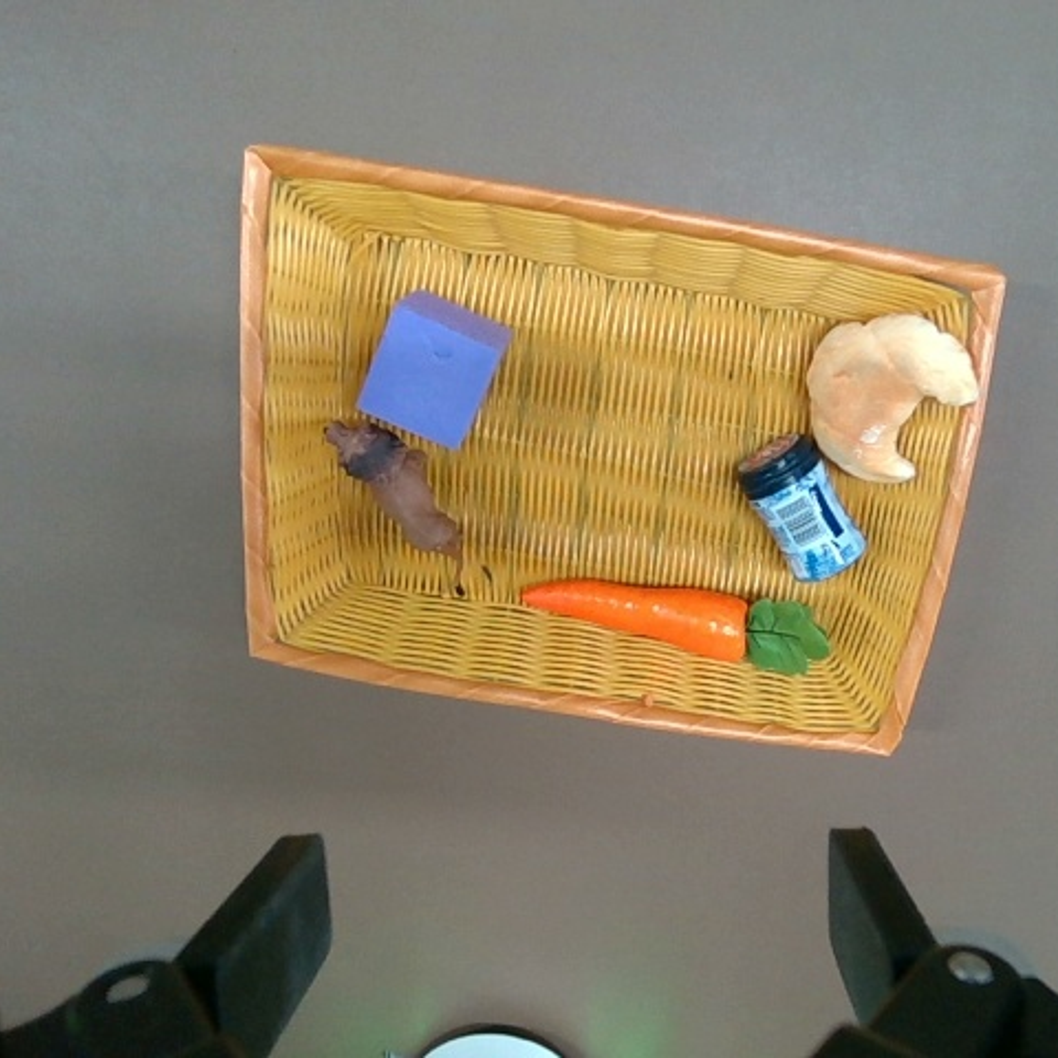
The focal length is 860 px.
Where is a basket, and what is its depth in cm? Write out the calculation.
Position in the image: (668, 329)
Edge pixels: (244, 402), (959, 519)
Size in pixels = sqrt((959 - 244)^2 + (519 - 402)^2) = 725 px
Actual size ≈ 39.1 cm
Depth = focal length * actual size / size in pixels = 860 * 39.1 / 725 = 46.4 cm
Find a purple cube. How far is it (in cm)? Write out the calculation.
Position in the image: (439, 353)
Edge pixels: (407, 428), (459, 307)
Size in pixels = sqrt((459 - 407)^2 + (428 - 307)^2) = 132 px
Actual size ≈ 7.3 cm
Depth = focal length * actual size / size in pixels = 860 * 7.3 / 132 = 47.6 cm
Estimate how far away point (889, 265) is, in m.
0.43
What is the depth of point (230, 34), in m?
0.47
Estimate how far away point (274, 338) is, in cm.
44.9
